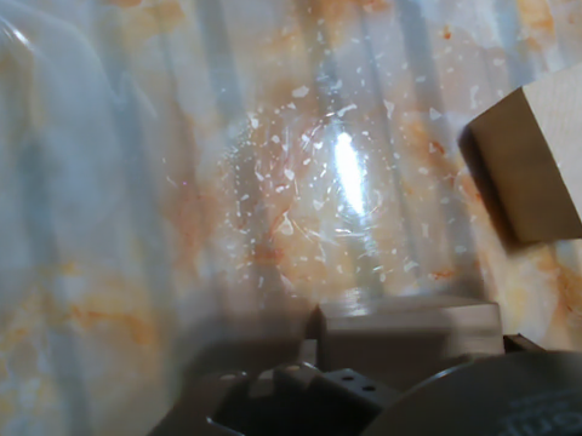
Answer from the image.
What's the distance from my viewpoint to pixel column 387, row 33? A rough figure will do.

The depth is 253 mm.

So how far is pixel column 387, row 33 from pixel column 217, row 356? A rough figure will do.

Approximately 165 mm.

Tell me the distance between the camera and pixel column 375, row 72. A rough figure will do.

Approximately 251 mm.

Could you estimate how far pixel column 35, row 292 is from the camera? A rough figure will do.

About 241 mm from the camera.

How far into the scene is pixel column 22, row 274, counting from the camera? A rough figure will do.

Maybe 242 mm.

